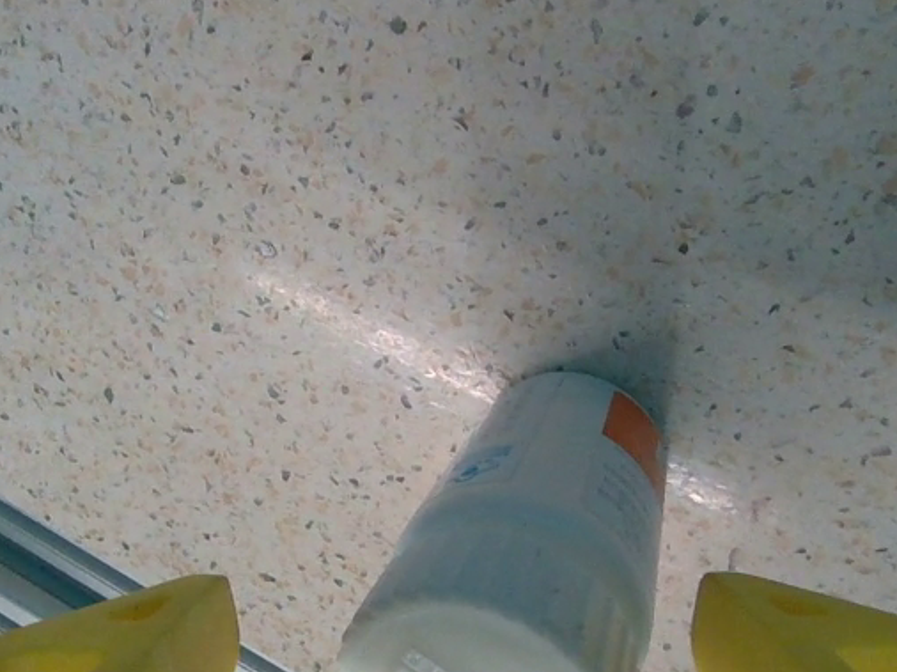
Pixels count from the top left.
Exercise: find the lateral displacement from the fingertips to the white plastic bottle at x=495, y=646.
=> 0.4 centimeters to the right
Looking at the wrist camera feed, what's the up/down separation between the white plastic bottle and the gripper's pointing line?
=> 0.4 centimeters down
